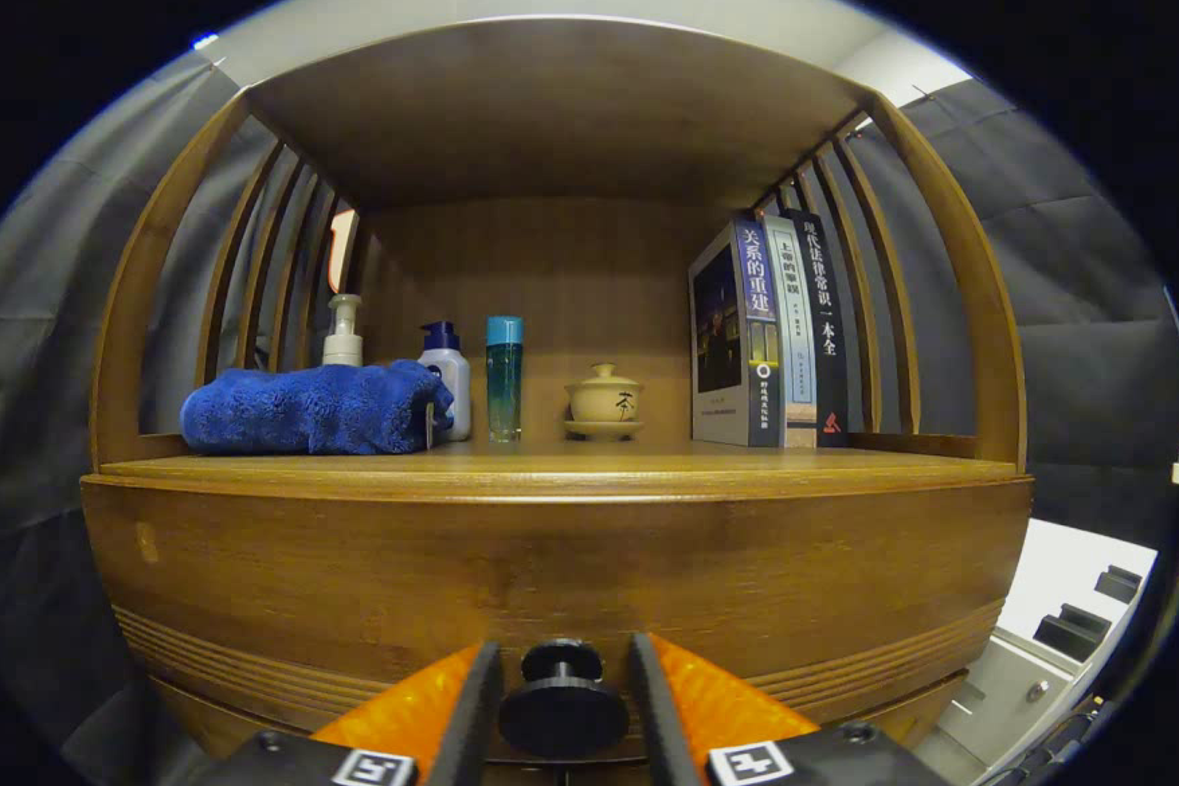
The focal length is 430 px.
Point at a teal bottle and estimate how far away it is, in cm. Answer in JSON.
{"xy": [502, 376], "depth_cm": 47.2}
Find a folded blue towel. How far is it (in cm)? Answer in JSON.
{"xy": [312, 407], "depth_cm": 24.0}
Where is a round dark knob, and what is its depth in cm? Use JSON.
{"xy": [563, 706], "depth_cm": 11.8}
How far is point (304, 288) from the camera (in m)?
0.403
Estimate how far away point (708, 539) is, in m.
0.147
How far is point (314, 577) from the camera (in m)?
0.145
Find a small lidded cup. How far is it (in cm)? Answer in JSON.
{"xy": [604, 401], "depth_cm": 45.4}
